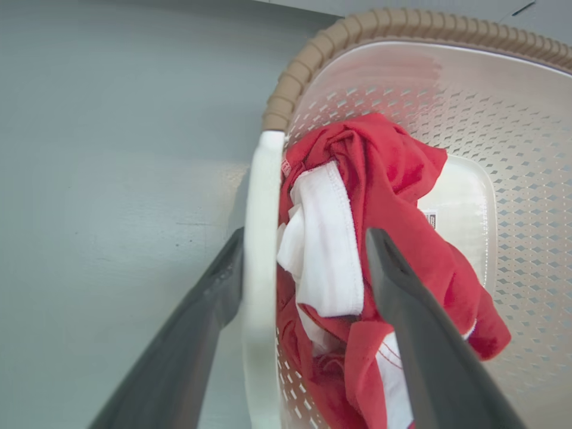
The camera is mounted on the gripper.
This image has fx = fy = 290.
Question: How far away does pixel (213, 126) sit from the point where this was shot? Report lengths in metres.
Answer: 0.238 metres.

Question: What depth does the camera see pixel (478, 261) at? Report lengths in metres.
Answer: 0.268 metres.

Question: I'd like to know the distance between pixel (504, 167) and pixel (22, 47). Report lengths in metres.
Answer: 0.384 metres.

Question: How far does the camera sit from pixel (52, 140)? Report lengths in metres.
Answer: 0.209 metres.

